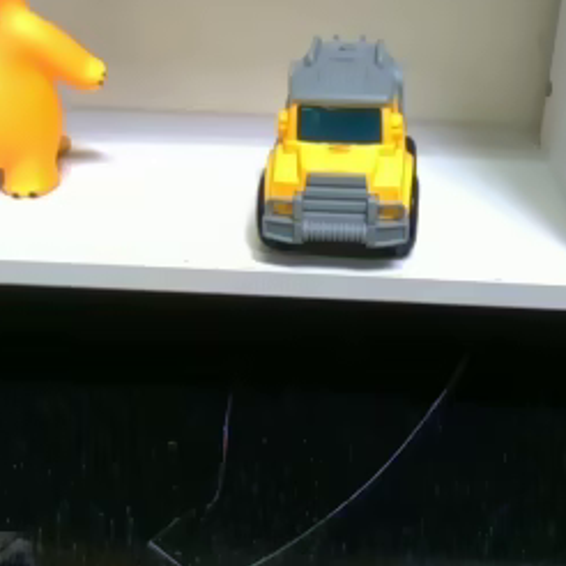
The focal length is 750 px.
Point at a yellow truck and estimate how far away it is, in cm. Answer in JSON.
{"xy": [337, 185], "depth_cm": 27.1}
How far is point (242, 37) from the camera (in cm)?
42.7
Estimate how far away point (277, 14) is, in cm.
41.9
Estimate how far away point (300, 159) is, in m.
0.275
